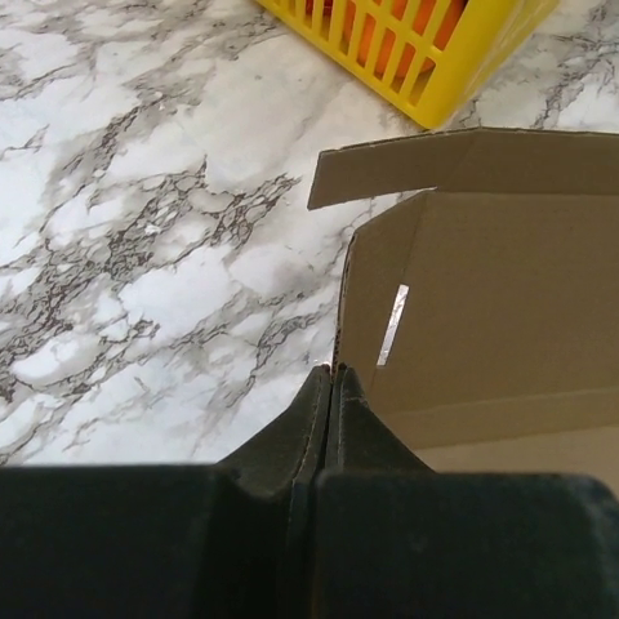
To reach the box at pixel (578, 271), does the yellow basket at pixel (423, 52) need to go left or right, judging by the image? right
Relative to where the yellow basket at pixel (423, 52) is in the frame, is the box at pixel (578, 271) up or down? down
If the gripper moves 5.5 cm forward, will its fingertips overshoot the box at pixel (578, 271)? Nope.
